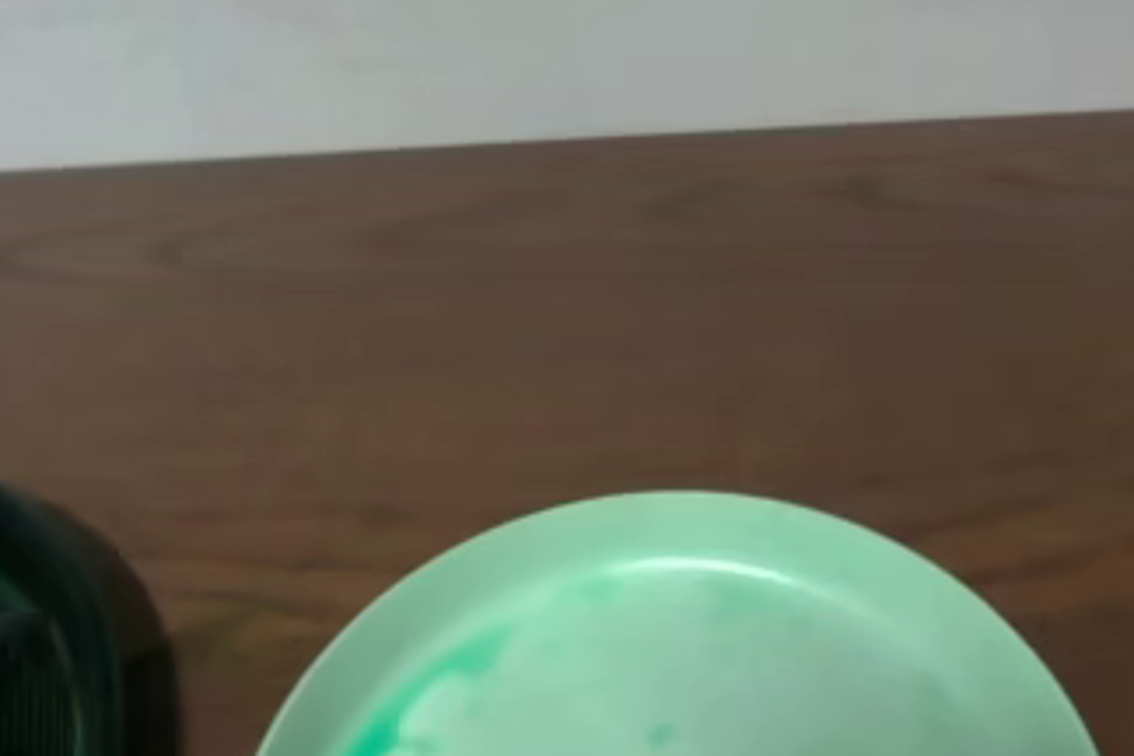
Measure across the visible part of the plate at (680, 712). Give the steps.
Actual size ~ 18.0 cm
Opposite edges: (285, 707), (1069, 707)
Apparent size = 1069 - 285 = 784 px
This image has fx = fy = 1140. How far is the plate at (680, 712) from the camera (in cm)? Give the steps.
Distance = focal length * actual size / apparent size = 1140 * 18.0 / 784 = 26.2 cm
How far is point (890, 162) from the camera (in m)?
0.57
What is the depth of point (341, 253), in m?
0.53
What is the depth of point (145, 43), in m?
0.60
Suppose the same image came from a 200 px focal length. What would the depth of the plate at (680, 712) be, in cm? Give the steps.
Distance = focal length * actual size / apparent size = 200 * 18.0 / 784 = 4.6 cm
